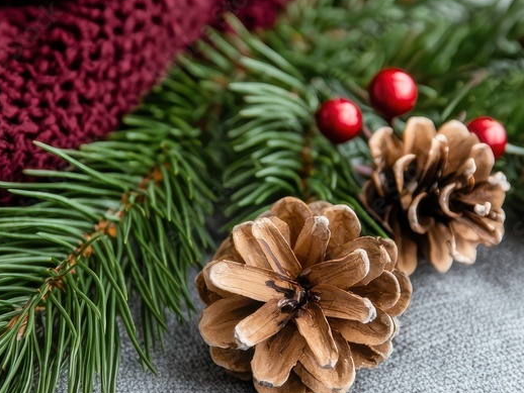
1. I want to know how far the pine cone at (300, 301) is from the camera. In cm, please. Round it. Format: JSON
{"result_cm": 21}
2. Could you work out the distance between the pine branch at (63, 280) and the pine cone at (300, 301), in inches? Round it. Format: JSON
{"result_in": 2}
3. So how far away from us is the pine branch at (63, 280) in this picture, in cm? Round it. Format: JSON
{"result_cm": 22}
